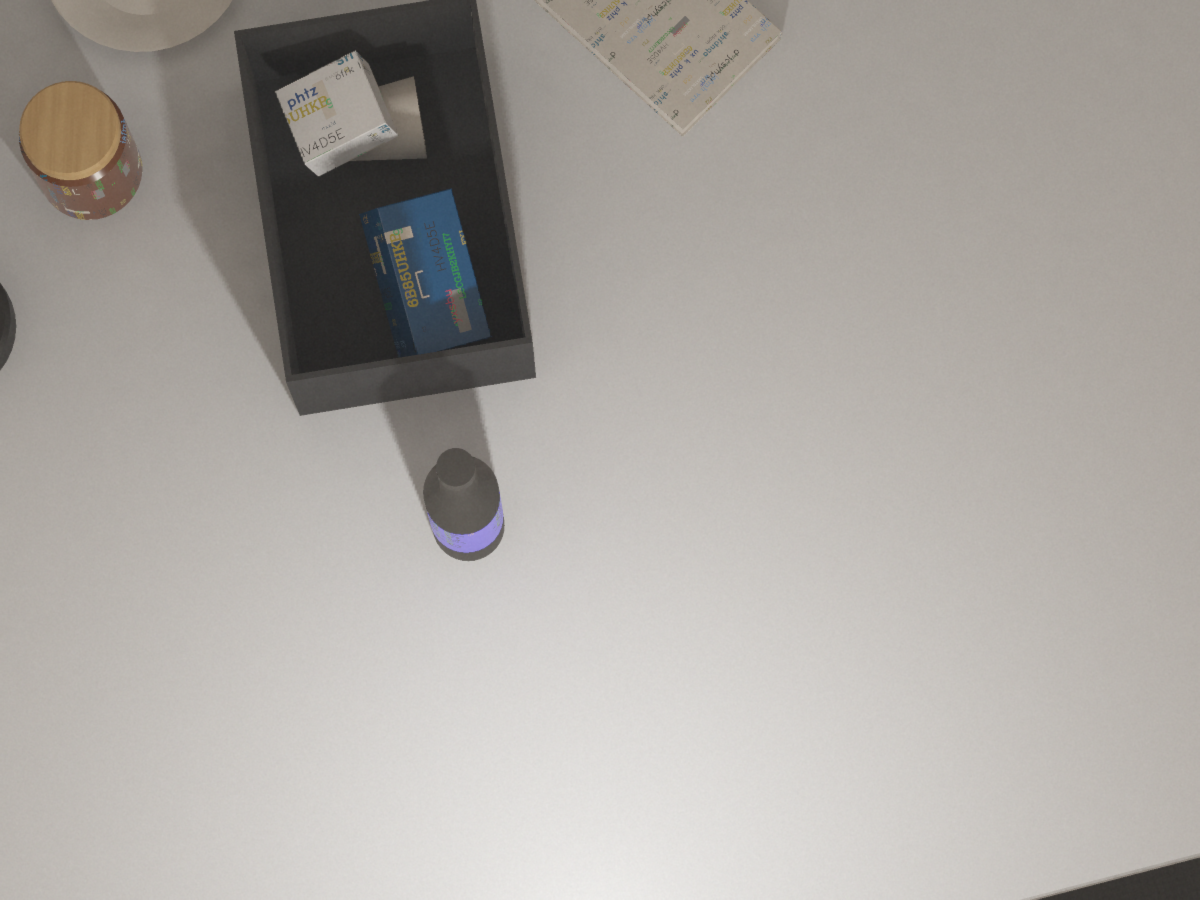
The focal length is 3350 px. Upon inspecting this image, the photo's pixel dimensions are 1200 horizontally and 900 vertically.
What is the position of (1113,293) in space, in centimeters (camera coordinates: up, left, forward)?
(13.2, -43.2, 281.9)

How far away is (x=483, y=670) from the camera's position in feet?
9.031

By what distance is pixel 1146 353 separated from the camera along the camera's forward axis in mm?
2808

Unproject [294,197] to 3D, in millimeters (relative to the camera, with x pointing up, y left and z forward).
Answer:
(214, 259, 2837)

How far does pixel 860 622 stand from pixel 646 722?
0.195m

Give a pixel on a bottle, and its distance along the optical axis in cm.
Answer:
(464, 506), 260.9 cm

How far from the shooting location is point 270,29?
9.010 feet

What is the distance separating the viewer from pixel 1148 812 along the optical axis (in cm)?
272.5

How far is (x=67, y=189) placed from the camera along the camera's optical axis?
2.745 meters

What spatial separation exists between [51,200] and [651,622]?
615 mm

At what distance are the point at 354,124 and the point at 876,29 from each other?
1.527 ft

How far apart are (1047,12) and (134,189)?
79.3cm

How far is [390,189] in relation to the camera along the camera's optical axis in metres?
2.838

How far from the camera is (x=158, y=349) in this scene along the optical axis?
2.812 m

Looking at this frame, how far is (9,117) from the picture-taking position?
9.373 feet
